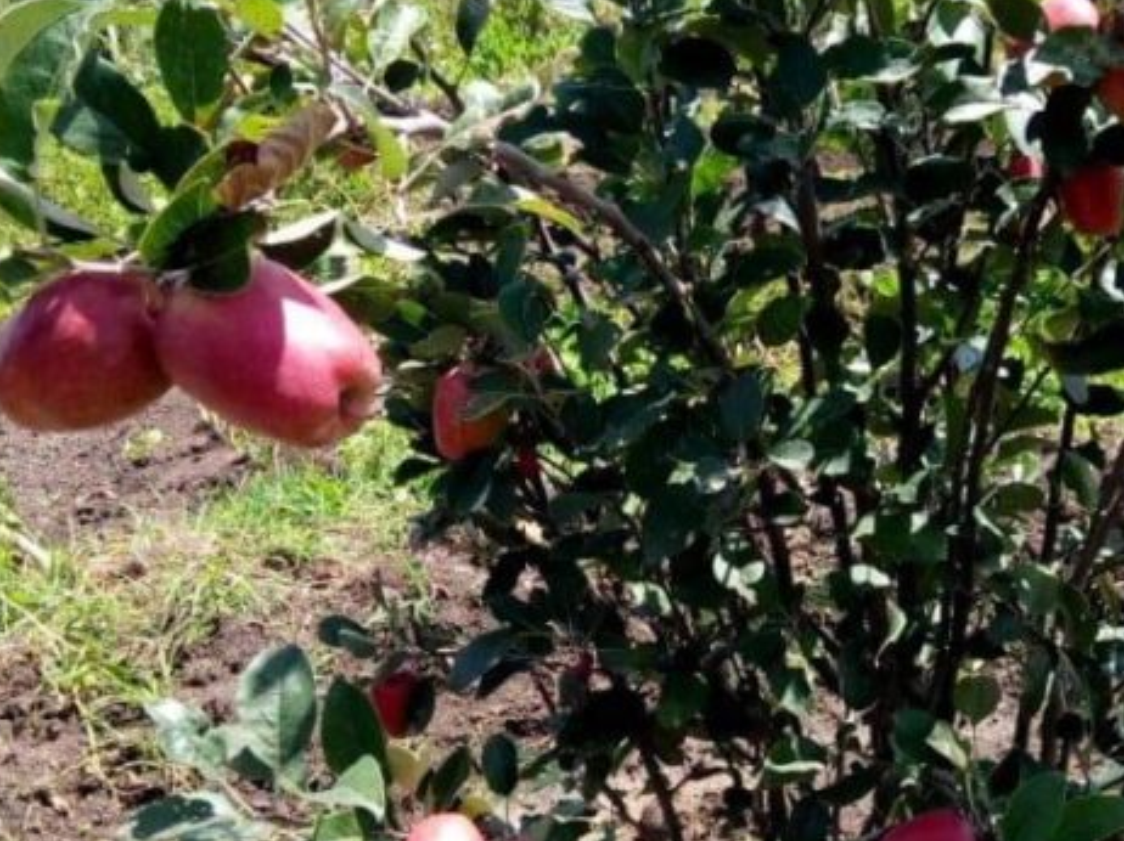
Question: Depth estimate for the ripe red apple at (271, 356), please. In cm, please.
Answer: 87.2 cm

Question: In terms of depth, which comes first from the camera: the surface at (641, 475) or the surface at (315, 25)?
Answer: the surface at (315, 25)

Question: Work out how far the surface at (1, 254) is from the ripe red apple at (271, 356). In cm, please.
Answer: 10.9 cm

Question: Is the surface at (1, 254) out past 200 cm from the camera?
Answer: no

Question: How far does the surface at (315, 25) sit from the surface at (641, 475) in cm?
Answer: 36.2 cm

